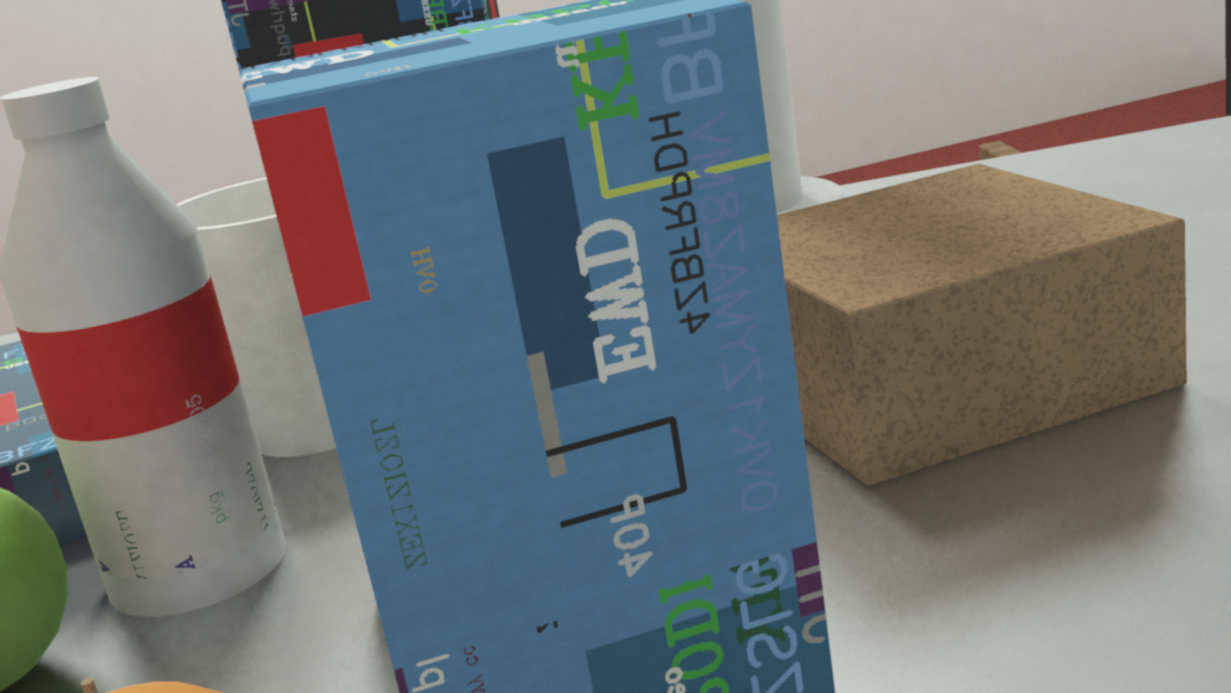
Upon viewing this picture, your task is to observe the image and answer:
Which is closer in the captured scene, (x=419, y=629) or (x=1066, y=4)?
(x=419, y=629)

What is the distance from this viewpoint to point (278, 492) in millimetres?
533

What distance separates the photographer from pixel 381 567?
282mm

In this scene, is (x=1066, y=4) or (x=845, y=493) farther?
(x=1066, y=4)

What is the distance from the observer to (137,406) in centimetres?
42.7

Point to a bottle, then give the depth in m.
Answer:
[133,364], 0.423 m

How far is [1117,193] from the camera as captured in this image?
72.7 centimetres

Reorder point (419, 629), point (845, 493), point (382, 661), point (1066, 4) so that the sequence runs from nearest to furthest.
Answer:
1. point (419, 629)
2. point (382, 661)
3. point (845, 493)
4. point (1066, 4)

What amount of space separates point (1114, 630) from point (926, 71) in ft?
13.381

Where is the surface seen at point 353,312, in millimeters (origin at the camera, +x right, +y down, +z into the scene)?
(-52, -7, 264)

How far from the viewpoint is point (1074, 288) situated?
18.18 inches

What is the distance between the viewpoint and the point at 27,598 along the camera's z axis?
0.403m

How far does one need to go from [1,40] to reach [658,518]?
3626 millimetres

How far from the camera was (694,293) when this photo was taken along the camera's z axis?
284mm

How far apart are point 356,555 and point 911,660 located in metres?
0.205

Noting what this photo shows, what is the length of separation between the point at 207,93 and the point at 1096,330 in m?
3.475

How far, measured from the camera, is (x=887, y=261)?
477 mm

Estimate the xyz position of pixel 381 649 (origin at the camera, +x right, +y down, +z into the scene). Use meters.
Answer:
(-0.073, 0.094, 0.410)
